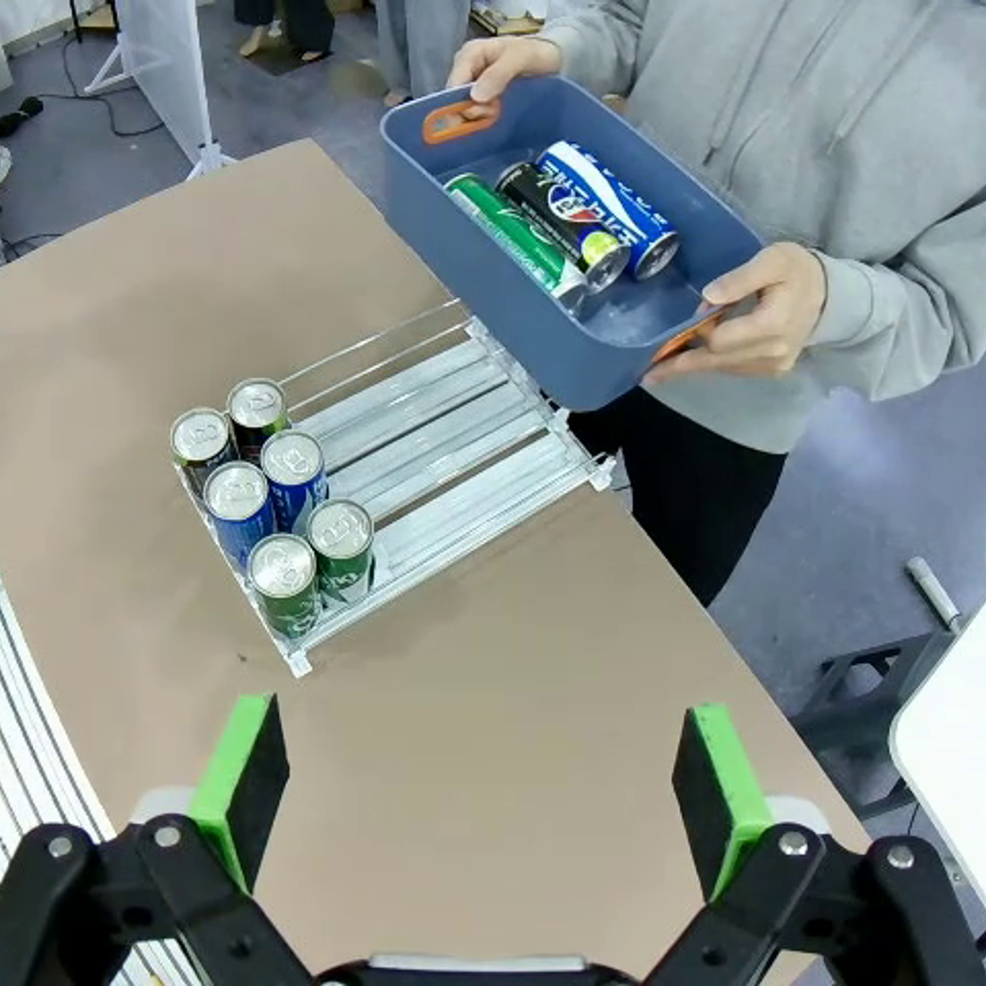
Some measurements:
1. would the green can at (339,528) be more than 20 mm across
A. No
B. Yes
B
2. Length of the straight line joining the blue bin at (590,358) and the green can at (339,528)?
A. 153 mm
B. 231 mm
B
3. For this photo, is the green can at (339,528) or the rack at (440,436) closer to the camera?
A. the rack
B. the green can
B
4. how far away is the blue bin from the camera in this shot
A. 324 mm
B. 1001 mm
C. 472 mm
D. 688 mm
C
